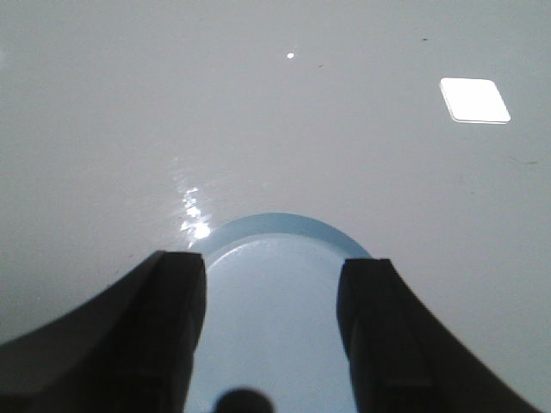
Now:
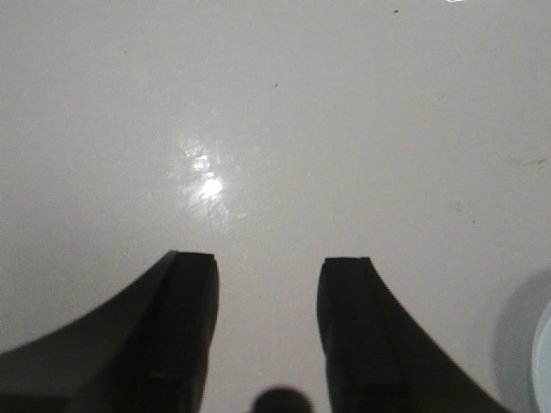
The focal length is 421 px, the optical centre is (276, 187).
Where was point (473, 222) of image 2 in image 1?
[487, 194]
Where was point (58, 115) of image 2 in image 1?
[154, 43]
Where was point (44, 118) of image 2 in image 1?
[141, 42]
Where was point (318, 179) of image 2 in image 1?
[361, 135]
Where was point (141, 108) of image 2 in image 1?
[223, 55]
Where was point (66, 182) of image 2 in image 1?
[150, 89]
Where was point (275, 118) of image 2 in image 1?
[332, 86]
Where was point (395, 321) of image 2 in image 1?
on the gripper
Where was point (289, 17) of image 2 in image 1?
[356, 24]
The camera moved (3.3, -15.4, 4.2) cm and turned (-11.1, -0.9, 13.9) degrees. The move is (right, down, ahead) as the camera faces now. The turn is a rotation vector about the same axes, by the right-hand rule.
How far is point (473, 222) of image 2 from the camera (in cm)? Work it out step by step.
Same point in image 1: (487, 194)
Lens distortion: small
Without the rotation = (487, 194) rotated by (11.1, 0.9, -13.9) degrees = (487, 58)
Shift in y = 58 - 222 = -164 px
Pixels from centre = 58 - 187 = -129 px
Depth = (focal length × move down - pixels from centre × move ahead) / shift = (421 × (-15.4) - (-129) × 4.2) / (-164) = (-6483.4 - (-541.8)) / (-164) = -5941.6 / (-164) = 36.2 cm
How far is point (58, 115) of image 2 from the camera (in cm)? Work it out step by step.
Same point in image 1: (154, 43)
Lens distortion: small
Without the rotation = (154, 43) rotated by (11.1, 0.9, -13.9) degrees = (108, -17)
Shift in y = -17 - 115 = -132 px
Pixels from centre = -17 - 187 = -204 px
Depth = (focal length × move down - pixels from centre × move ahead) / shift = (421 × (-15.4) - (-204) × 4.2) / (-132) = (-6483.4 - (-856.8)) / (-132) = -5626.6 / (-132) = 42.6 cm
